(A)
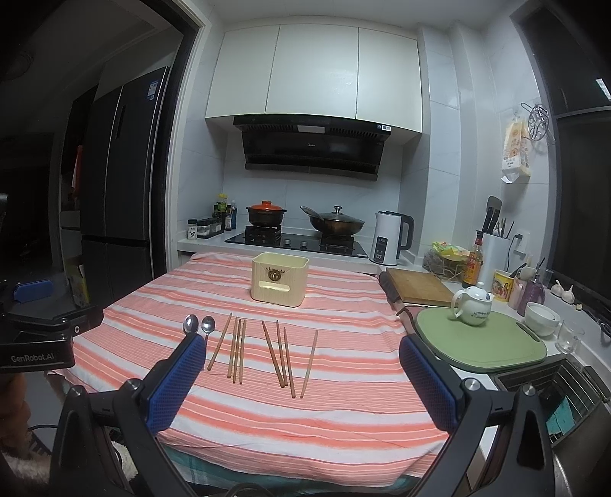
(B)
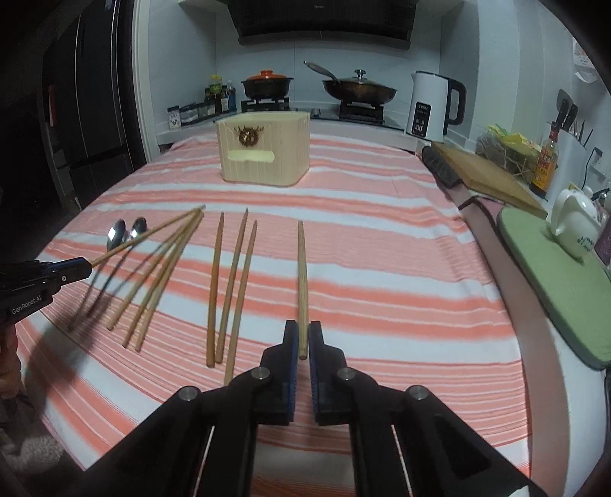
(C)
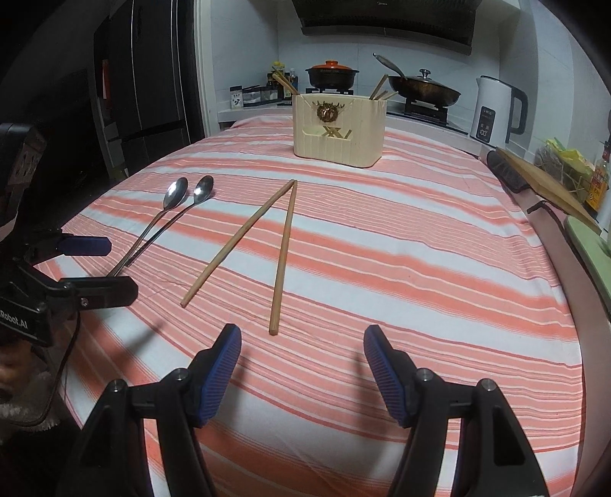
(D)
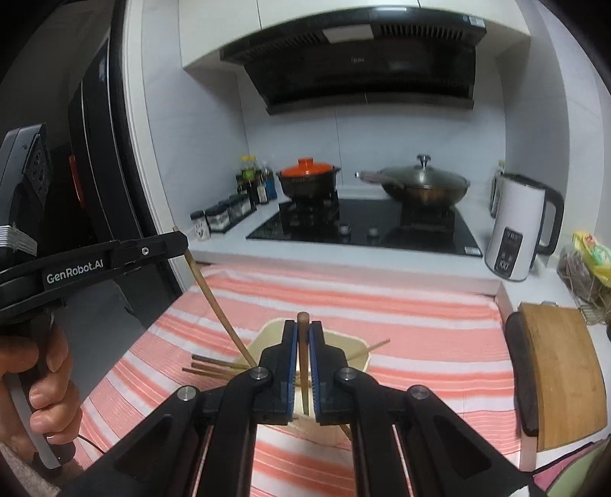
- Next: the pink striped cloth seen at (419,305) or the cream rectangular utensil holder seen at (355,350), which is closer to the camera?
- That would be the cream rectangular utensil holder.
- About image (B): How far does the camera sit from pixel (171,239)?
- 293 millimetres or so.
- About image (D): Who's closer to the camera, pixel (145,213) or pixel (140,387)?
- Pixel (140,387) is closest.
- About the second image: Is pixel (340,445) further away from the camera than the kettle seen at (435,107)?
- nope
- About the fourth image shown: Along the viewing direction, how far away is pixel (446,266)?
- It's roughly 505 millimetres from the lens.
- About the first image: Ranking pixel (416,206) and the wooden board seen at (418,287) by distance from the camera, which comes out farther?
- Pixel (416,206) is the farther one.
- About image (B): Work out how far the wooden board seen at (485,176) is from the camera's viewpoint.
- That's 330 millimetres.
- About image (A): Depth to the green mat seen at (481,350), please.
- Approximately 372 millimetres.
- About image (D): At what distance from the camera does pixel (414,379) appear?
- 337 millimetres.
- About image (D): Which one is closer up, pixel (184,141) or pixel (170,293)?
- Pixel (184,141) is in front.
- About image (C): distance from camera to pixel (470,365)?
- Approximately 122 millimetres.
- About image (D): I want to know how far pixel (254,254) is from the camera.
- The depth is 687 millimetres.
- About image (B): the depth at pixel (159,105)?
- Maybe 702 millimetres.
